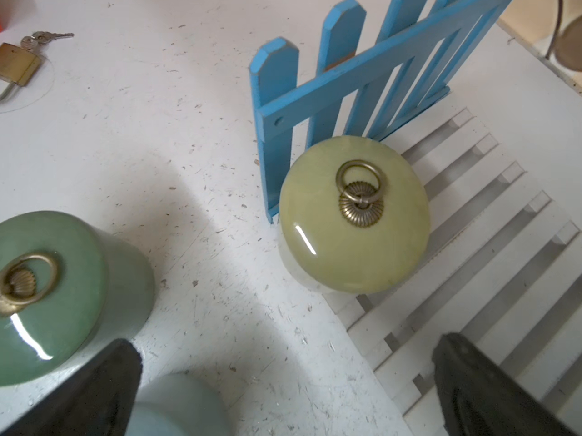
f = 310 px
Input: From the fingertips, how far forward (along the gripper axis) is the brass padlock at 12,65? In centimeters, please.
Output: 23.6 centimeters
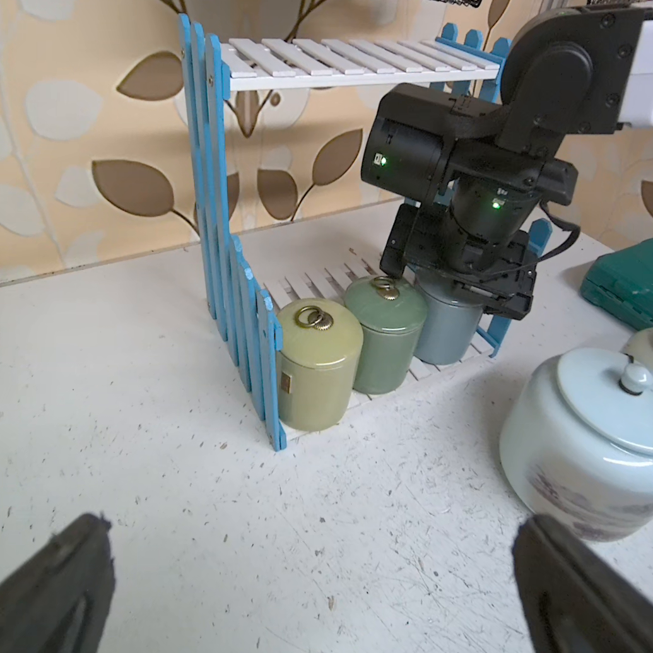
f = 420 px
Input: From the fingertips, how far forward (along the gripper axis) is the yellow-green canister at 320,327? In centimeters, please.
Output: 23.9 centimeters
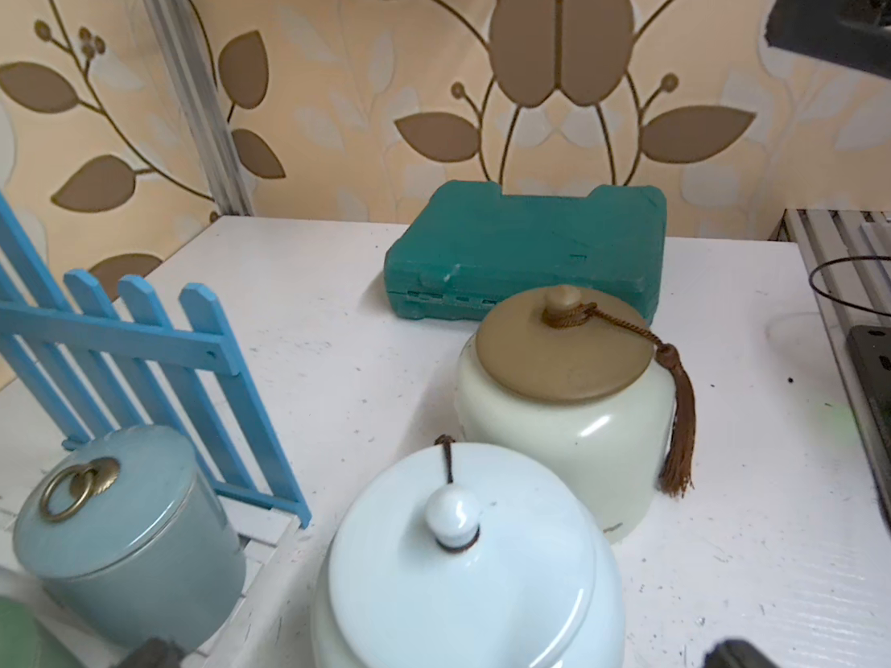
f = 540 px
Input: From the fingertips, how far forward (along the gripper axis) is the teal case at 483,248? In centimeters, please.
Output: 41.7 centimeters
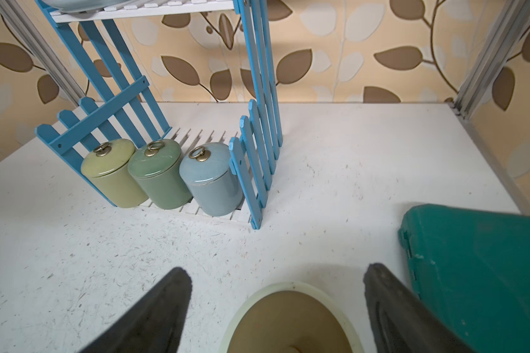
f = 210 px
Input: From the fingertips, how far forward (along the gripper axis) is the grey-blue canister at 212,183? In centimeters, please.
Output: 18.8 centimeters
